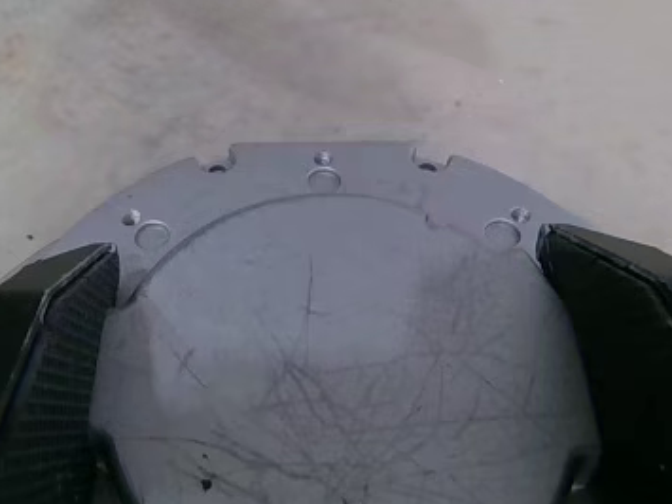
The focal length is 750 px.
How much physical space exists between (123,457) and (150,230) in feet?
0.12

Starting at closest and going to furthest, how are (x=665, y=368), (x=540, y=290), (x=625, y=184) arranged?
(x=665, y=368) < (x=540, y=290) < (x=625, y=184)

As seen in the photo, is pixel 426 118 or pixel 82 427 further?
pixel 426 118

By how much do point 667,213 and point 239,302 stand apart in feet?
0.32

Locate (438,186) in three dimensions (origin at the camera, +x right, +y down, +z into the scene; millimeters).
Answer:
(15, -10, 115)

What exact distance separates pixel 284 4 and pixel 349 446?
14.1cm

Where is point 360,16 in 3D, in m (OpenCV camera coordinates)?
(0.006, -0.062, 0.195)

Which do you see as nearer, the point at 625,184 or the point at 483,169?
the point at 483,169

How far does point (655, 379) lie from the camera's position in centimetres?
7.8

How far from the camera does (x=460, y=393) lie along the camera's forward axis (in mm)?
92

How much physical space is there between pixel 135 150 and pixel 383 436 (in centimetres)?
9.6

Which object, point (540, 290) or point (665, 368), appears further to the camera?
point (540, 290)

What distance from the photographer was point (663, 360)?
7.7cm

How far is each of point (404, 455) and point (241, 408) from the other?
1.9 cm

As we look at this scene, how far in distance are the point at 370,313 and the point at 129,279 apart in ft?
0.11

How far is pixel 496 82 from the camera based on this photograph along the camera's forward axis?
0.18m

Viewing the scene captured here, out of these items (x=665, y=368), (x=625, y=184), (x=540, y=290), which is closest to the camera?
(x=665, y=368)

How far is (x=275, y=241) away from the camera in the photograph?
10.6 centimetres

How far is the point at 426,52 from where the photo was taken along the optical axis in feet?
0.61

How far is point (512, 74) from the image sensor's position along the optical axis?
0.598ft

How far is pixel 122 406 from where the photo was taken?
3.50 inches

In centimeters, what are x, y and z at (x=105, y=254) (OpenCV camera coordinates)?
(-3.1, 0.0, 10.0)

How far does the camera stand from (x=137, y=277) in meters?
0.10
